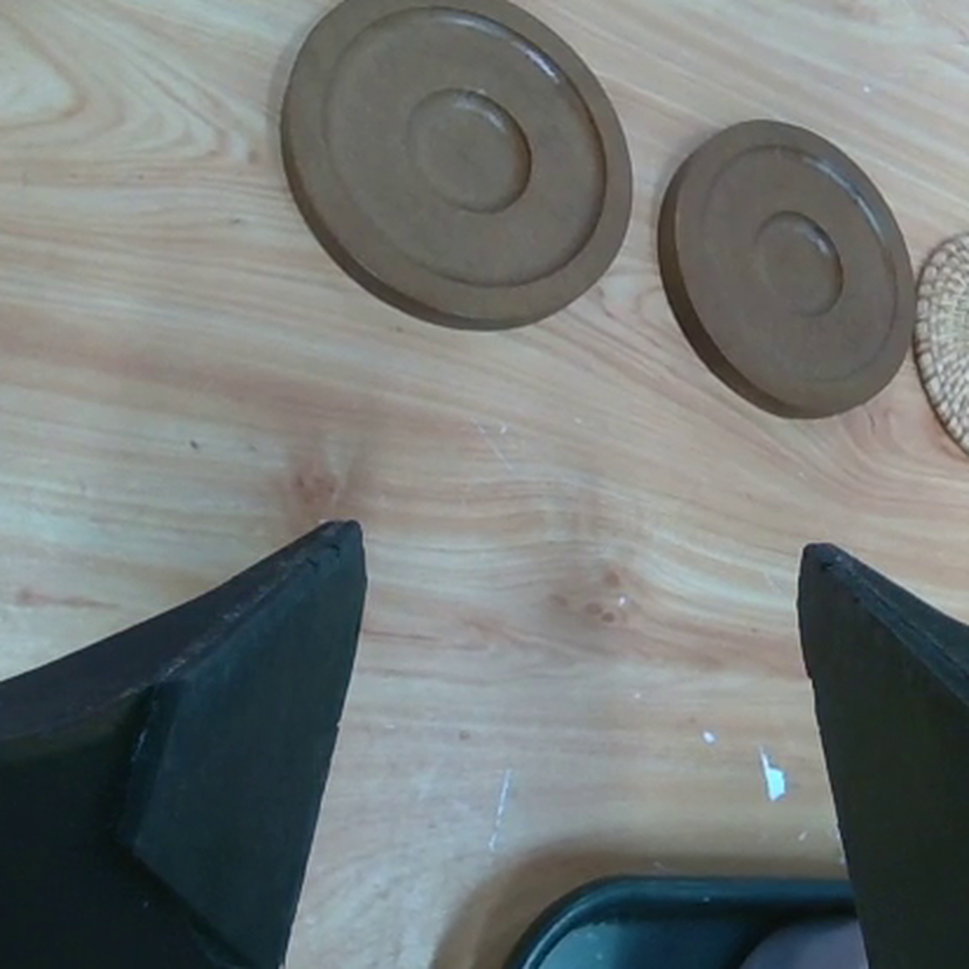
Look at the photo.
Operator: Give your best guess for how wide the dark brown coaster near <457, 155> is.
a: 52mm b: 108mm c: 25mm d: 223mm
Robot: b
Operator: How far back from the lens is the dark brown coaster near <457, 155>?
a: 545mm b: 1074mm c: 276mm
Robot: c
